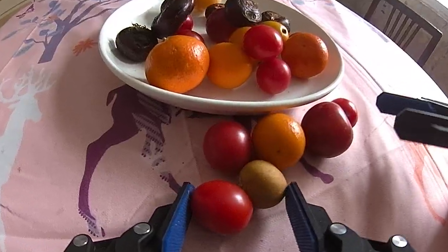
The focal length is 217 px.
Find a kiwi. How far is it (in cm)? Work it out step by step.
Pixel: (262, 184)
Edges: (249, 162), (277, 204)
Span in the image = √((277 − 249)² + (204 − 162)²) = 50 px
Real span ≈ 2.9 cm
Distance from the camera = focal length × real span ÷ span in the image = 217 × 2.9 ÷ 50 = 12.6 cm
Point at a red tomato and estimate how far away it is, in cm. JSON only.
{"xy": [221, 206], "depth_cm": 10.1}
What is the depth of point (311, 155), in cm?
16.0
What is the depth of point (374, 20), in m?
0.74
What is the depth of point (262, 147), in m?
0.13
